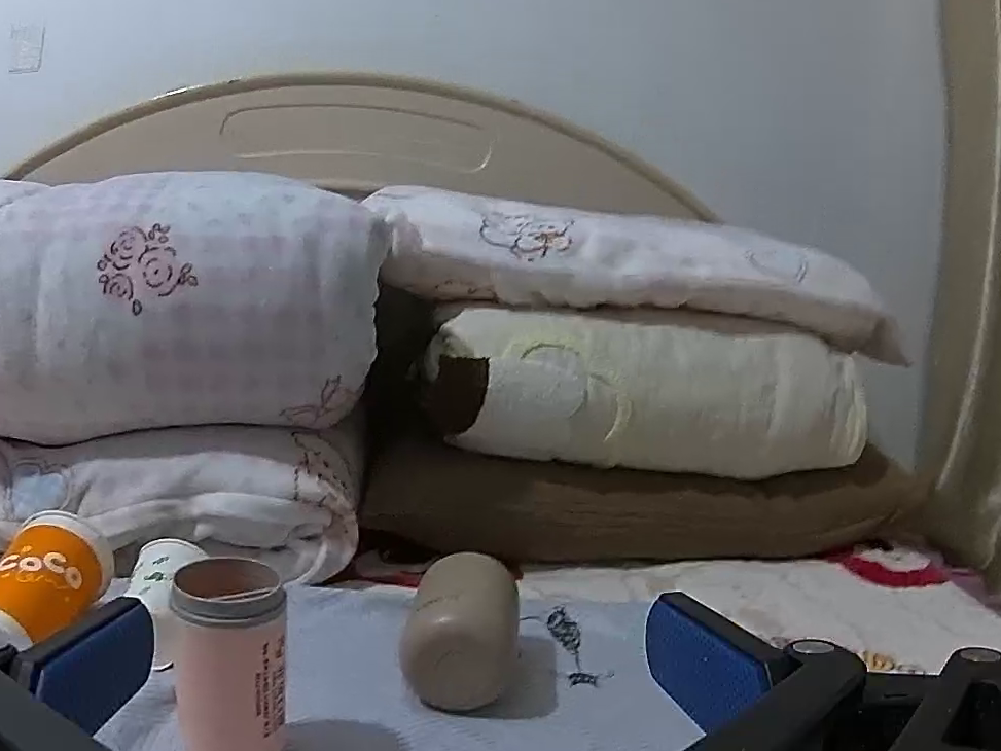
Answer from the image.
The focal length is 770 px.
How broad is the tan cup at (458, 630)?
roughly 71mm
